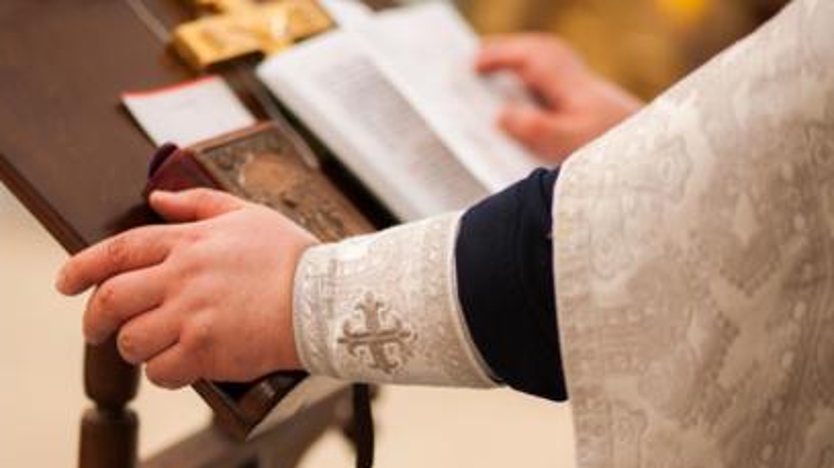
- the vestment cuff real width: 0.4 feet
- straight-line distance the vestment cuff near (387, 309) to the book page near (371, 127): 1.0 feet
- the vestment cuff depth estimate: 4.2 feet
